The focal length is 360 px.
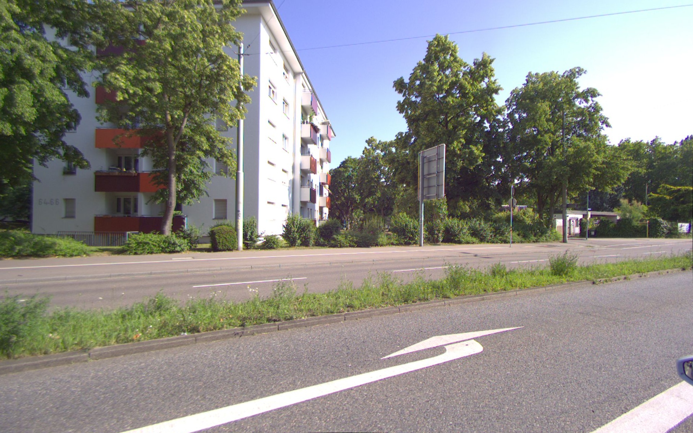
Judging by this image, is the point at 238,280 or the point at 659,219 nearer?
the point at 238,280

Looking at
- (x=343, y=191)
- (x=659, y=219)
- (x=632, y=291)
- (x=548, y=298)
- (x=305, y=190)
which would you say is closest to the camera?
(x=548, y=298)

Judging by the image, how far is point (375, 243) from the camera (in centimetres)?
2086

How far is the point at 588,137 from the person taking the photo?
29.6m

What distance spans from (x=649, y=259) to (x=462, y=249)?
7.57 m

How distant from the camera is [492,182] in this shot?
32.5 m

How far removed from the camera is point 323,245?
1874 centimetres

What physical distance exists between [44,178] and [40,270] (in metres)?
17.5

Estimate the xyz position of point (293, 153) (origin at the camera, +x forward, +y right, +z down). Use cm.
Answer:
(3039, -478, -540)

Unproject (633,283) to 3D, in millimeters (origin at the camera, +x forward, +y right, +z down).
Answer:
(8497, 6798, 1477)

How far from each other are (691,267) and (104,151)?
29510 mm

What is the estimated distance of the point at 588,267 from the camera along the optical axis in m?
9.85

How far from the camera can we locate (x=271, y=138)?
25.0 meters

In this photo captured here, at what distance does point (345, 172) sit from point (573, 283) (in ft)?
186

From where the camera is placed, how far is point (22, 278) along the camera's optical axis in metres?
9.13

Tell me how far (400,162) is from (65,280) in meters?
27.3

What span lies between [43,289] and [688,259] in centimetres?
1883

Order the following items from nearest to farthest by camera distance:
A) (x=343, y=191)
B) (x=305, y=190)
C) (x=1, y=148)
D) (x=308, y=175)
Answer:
(x=1, y=148) → (x=305, y=190) → (x=308, y=175) → (x=343, y=191)

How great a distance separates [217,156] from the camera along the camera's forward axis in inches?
703

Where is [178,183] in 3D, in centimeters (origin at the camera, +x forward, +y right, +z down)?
(1613, -773, -154)

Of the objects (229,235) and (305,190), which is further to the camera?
(305,190)

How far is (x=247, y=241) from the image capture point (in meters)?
17.8

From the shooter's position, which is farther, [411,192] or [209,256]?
[411,192]
